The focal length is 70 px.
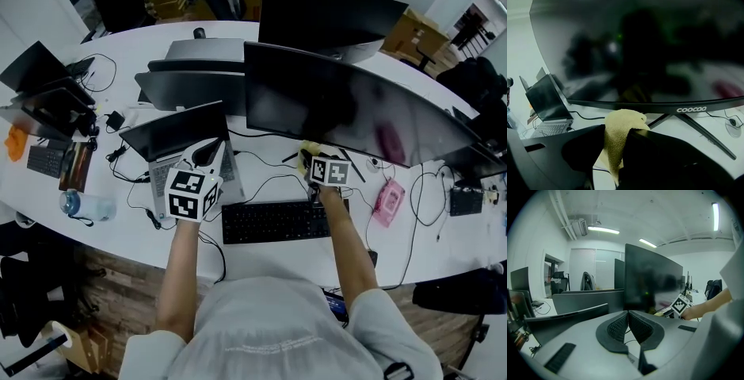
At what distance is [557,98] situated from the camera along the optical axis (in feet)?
0.689

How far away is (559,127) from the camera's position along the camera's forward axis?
0.726 ft

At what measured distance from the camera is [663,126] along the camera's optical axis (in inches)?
7.08

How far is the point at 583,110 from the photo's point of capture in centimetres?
31.1

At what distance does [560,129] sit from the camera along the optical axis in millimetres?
213

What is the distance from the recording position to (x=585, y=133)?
2.73 inches

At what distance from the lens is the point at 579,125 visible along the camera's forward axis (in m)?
0.242

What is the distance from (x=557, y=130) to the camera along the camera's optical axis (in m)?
0.212

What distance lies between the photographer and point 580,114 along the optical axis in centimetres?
29.4

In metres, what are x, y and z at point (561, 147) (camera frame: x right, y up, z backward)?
(-0.063, -0.057, -0.046)

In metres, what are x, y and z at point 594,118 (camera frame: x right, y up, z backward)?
(-0.118, -0.093, -0.255)
